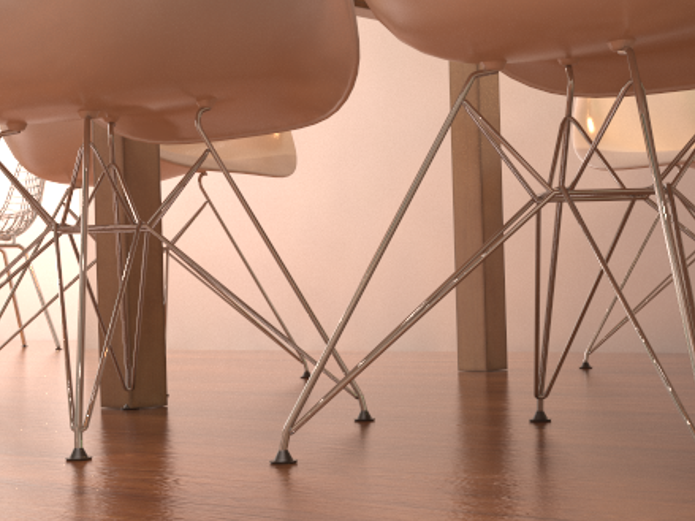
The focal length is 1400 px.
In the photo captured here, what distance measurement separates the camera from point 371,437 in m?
1.66

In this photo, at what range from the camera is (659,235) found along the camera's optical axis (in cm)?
350

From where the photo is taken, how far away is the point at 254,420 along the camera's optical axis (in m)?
1.93

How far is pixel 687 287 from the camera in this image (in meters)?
1.28

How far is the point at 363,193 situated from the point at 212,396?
180 centimetres

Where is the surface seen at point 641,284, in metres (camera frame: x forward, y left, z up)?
(3.53, -0.75, -0.06)

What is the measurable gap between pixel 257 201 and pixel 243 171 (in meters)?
1.77

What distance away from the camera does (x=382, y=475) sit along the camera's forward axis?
1.31 meters

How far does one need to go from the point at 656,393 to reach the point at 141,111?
3.03 feet

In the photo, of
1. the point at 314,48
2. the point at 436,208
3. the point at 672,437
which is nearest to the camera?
the point at 672,437

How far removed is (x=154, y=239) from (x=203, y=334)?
2.39 m

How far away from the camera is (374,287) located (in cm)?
412

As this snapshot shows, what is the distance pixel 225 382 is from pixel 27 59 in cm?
127

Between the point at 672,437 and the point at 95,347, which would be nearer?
the point at 672,437

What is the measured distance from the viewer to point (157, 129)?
2.12 meters

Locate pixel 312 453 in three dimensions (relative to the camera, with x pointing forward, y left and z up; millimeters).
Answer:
(1509, 38, -210)

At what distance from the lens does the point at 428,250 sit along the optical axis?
157 inches

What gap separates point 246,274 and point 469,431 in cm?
282

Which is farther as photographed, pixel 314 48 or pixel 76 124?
pixel 76 124

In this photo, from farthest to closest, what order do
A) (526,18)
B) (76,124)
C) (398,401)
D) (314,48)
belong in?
1. (76,124)
2. (398,401)
3. (314,48)
4. (526,18)

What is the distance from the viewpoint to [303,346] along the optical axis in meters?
4.31

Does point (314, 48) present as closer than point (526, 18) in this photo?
No

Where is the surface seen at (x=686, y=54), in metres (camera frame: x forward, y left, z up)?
(1.60, -0.39, 0.24)
